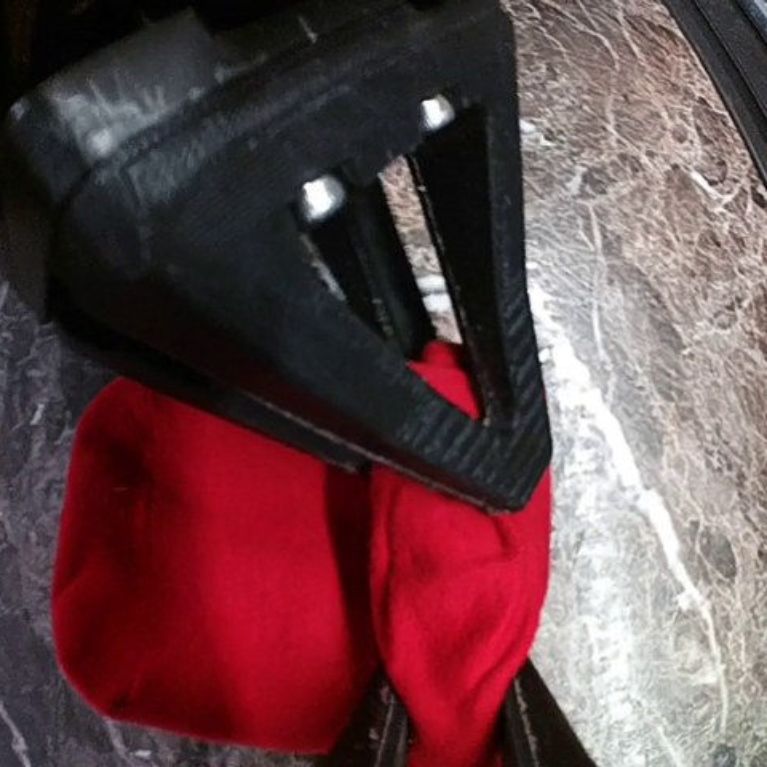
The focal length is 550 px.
Q1. Tell me the sideways offset of the bright red soft fabric sock located at [240, 579] relative to the end effector.
A1. 4.2 centimetres to the left.

Q2. how much further forward from the fingertips to the bright red soft fabric sock located at [240, 579]
A2. 1.4 centimetres.

